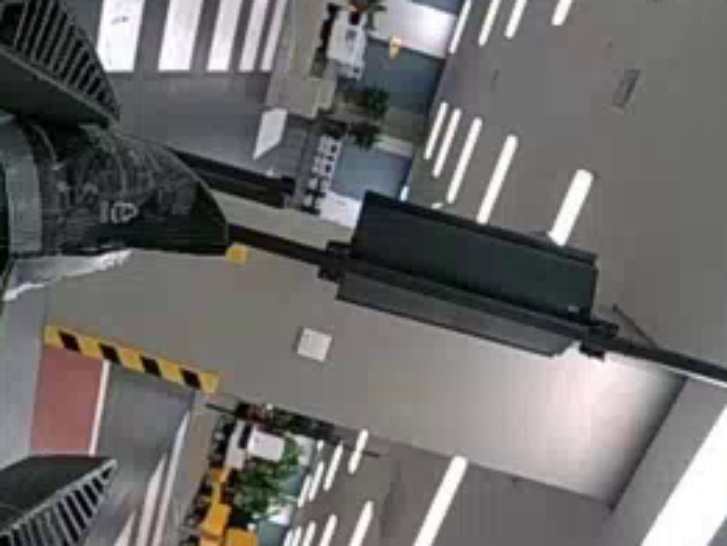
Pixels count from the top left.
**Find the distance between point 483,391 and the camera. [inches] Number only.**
101.9

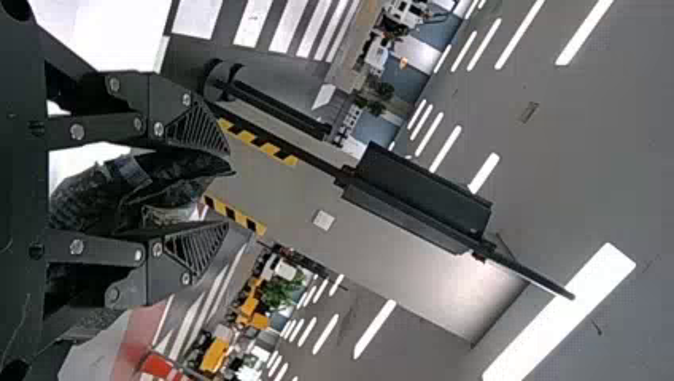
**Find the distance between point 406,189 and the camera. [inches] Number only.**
66.5

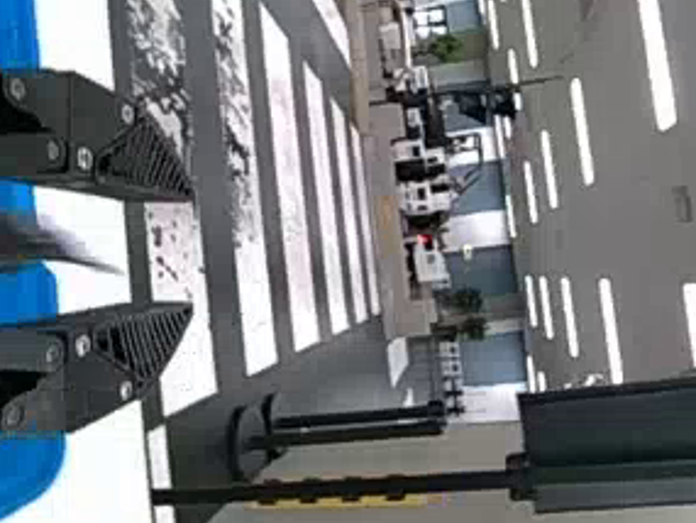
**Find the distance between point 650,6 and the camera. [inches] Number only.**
150.9

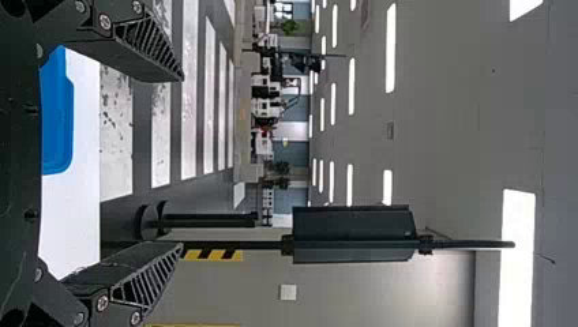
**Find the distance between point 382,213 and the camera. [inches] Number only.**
67.9

